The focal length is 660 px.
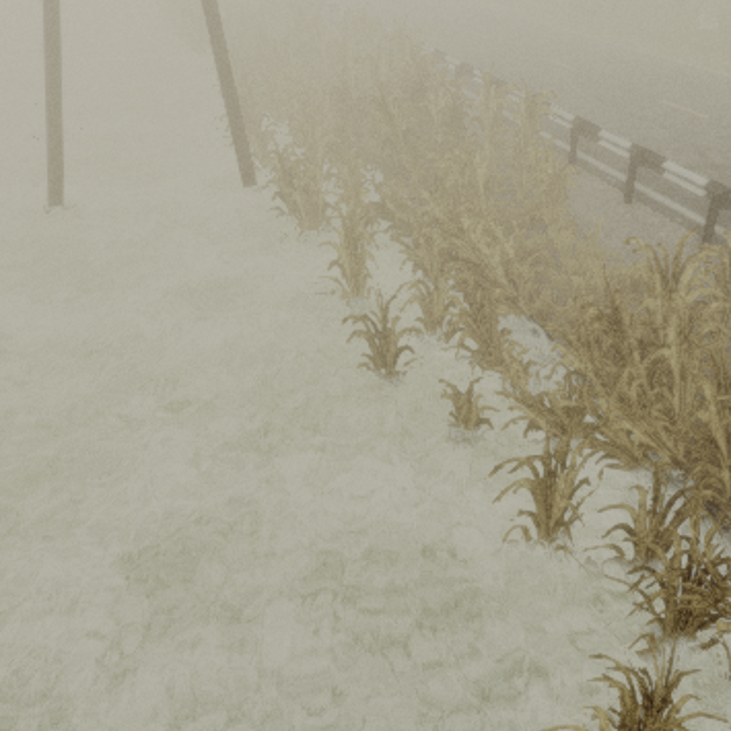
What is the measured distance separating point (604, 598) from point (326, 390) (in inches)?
176

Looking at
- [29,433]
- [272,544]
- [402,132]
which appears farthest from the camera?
[402,132]

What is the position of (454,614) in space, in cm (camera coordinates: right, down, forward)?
(84, 229, 600)

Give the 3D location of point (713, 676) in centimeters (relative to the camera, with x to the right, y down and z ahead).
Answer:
(290, 258, 519)

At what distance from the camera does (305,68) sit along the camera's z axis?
18.0 m

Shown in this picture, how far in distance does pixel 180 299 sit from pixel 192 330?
104 centimetres

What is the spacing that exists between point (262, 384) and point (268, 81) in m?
11.2

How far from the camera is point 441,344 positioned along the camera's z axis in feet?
29.8

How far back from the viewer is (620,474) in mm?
6787

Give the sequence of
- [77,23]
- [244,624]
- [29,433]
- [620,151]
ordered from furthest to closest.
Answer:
[77,23], [620,151], [29,433], [244,624]

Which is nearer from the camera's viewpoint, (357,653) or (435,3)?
(357,653)

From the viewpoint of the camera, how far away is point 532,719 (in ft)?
16.9

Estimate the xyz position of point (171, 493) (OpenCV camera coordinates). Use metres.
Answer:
(-2.13, 1.43, 7.69)

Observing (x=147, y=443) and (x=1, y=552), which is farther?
(x=147, y=443)

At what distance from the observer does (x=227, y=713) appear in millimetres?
5531

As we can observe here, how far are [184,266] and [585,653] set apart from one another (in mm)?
9470

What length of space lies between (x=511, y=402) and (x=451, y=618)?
3145 mm

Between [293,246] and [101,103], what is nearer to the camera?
[293,246]

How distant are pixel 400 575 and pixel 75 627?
3.02m

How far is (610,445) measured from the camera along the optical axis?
20.1 ft

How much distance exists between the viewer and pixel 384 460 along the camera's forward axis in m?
7.76

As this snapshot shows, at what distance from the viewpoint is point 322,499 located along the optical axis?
736 centimetres

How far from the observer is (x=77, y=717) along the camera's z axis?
18.6 feet
